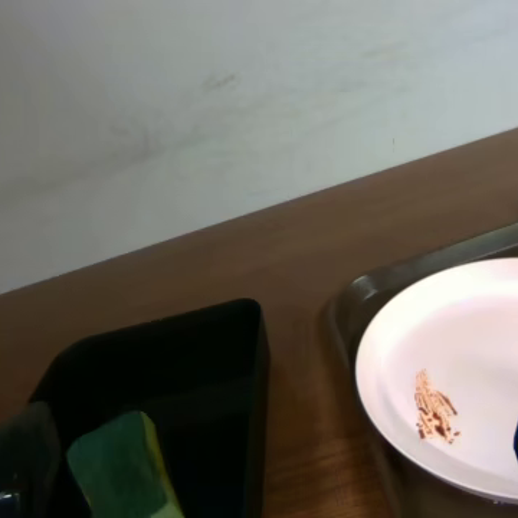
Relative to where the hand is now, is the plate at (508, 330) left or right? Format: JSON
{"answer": "right"}
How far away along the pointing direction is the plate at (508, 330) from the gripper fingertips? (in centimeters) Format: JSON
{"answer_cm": 19.3}
